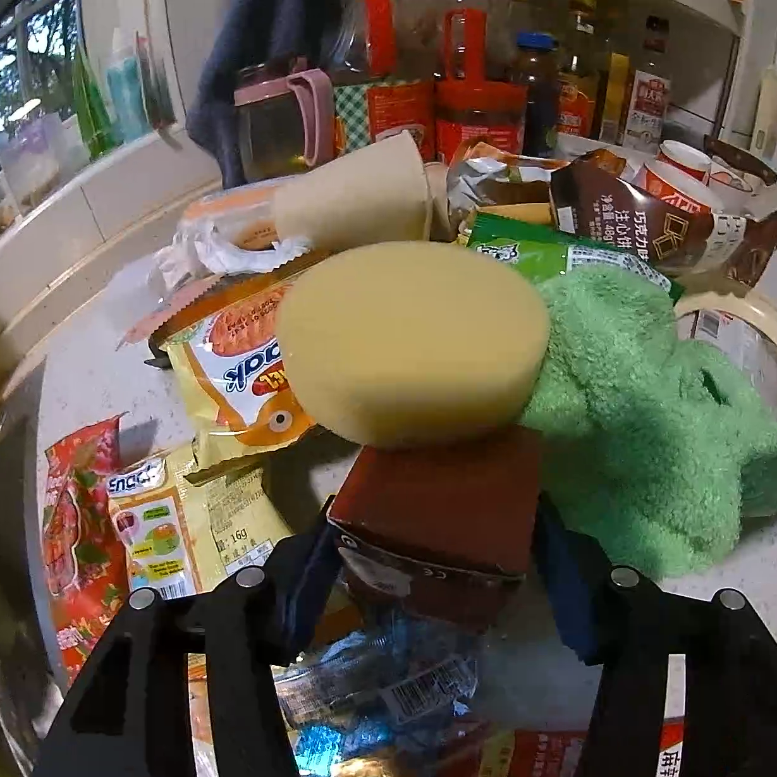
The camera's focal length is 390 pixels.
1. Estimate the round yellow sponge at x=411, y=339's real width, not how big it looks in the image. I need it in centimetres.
Approximately 8.0 centimetres
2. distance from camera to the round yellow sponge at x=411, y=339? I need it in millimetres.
Approximately 104 millimetres
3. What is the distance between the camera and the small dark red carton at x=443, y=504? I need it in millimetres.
Approximately 96 millimetres
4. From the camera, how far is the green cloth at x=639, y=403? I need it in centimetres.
Approximately 11.2 centimetres
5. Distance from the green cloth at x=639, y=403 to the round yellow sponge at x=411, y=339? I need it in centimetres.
Approximately 7.3 centimetres
